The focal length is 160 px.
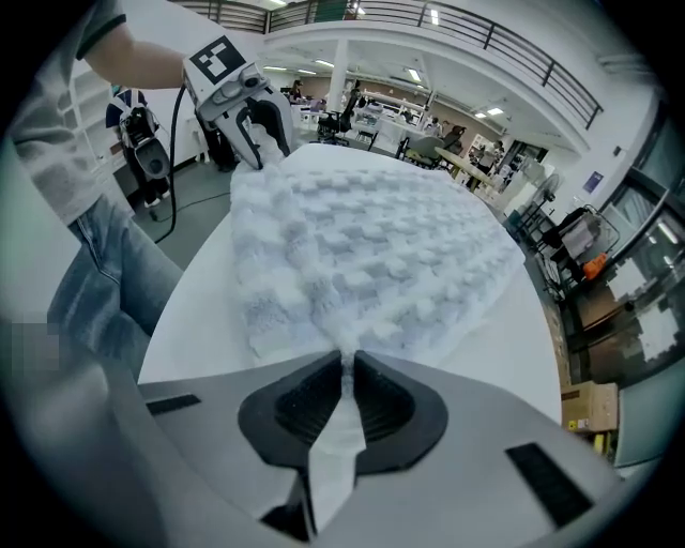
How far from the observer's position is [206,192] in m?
1.433

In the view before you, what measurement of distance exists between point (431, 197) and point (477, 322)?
0.706 ft

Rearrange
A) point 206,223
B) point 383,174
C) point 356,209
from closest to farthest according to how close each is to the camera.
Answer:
point 356,209, point 383,174, point 206,223

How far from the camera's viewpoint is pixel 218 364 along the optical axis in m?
0.097

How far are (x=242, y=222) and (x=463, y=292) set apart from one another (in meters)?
0.235

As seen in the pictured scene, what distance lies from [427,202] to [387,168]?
187mm

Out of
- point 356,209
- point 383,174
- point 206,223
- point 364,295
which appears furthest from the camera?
point 206,223

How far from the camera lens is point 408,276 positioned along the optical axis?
15.0cm

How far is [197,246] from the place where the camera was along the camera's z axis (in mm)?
1084

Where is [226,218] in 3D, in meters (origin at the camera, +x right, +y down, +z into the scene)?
(-0.154, -0.069, 0.175)

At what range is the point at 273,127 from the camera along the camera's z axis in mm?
181

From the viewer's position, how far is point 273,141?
198 millimetres

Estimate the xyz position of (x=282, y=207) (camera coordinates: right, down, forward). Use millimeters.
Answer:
(-64, -65, 150)

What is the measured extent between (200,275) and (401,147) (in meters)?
2.451

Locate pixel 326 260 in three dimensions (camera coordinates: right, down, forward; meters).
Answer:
(-0.017, -0.010, 0.145)

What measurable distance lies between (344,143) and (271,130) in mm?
3293

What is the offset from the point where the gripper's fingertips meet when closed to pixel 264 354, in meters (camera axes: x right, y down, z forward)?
(-0.053, 0.009, -0.001)

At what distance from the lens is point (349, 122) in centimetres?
238.4

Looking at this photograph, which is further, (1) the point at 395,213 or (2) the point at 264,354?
(1) the point at 395,213

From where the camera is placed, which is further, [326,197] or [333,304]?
[326,197]

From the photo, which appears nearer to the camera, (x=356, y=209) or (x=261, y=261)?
(x=261, y=261)

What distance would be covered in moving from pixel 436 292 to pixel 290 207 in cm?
16.8

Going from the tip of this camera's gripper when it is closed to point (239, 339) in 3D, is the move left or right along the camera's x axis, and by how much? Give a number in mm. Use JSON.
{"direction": "left", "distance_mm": 79}

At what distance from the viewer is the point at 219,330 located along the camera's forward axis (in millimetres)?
111

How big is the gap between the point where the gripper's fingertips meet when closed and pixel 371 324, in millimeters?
36

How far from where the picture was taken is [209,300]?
0.400 feet

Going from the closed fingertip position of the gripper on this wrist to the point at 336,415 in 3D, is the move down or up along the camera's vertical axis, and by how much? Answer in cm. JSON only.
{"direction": "down", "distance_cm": 5.1}
